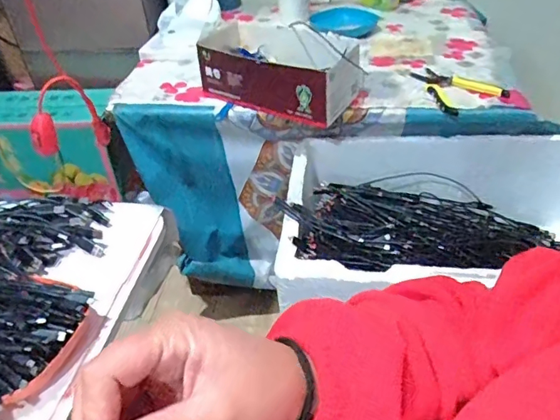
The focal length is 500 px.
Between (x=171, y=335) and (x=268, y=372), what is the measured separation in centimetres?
5.2

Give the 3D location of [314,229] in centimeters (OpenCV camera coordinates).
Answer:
(5.0, 2.8, 71.2)

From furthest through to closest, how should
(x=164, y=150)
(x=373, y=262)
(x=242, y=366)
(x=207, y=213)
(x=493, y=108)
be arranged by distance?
(x=207, y=213) > (x=164, y=150) > (x=493, y=108) > (x=373, y=262) > (x=242, y=366)

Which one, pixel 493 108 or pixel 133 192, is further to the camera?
pixel 133 192

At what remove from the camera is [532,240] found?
764mm

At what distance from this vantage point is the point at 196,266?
1025 millimetres

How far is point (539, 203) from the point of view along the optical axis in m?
0.861

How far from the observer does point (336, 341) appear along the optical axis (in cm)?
28.0

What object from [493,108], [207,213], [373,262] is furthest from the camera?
[207,213]

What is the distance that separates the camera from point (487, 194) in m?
0.876

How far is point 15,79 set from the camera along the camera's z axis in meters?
1.180

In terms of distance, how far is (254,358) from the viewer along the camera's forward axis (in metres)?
0.255

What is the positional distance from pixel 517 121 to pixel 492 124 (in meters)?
0.037

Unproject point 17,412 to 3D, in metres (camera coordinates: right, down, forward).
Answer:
(-0.233, 0.180, 0.440)

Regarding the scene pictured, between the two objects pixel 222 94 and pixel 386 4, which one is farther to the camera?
pixel 386 4

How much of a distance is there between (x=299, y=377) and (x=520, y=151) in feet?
2.366

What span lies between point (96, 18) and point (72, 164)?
326 mm

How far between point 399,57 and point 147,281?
0.770 meters

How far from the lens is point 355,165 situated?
0.881 meters

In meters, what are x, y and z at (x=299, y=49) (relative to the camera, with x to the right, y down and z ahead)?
(0.033, -0.269, 0.834)

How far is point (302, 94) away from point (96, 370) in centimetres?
59.0

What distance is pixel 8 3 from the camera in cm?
107.4
